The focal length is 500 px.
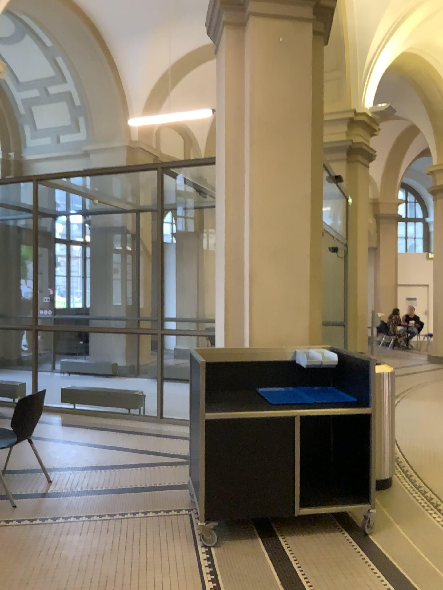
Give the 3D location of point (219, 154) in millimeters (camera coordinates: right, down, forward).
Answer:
(-28, -1215, 4328)

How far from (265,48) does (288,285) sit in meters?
1.99

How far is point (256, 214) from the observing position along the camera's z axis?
13.5 feet

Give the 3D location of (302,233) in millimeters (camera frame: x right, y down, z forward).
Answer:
(670, -509, 4160)

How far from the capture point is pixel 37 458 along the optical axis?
4.38m

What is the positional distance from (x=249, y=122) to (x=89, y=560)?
134 inches

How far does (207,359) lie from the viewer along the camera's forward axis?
3.96 m

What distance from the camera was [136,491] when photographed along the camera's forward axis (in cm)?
402

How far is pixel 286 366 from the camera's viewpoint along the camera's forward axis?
157 inches

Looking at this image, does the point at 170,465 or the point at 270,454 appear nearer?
the point at 270,454

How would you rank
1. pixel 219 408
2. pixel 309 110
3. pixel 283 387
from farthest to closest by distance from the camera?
pixel 309 110 > pixel 283 387 > pixel 219 408

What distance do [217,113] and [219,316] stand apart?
5.84 ft

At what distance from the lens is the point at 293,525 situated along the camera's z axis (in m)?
3.40

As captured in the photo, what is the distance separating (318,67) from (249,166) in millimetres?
1052

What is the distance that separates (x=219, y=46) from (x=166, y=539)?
3.93 metres

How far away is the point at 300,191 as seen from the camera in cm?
418

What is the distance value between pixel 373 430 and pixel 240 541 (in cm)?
119

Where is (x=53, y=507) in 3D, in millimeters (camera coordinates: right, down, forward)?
(-1266, 1600, 3703)

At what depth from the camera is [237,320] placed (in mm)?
4258

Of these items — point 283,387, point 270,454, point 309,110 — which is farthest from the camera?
point 309,110

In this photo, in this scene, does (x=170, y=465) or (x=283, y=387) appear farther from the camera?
(x=170, y=465)

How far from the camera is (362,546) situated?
315cm

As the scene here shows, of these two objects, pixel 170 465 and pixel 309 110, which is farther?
pixel 170 465
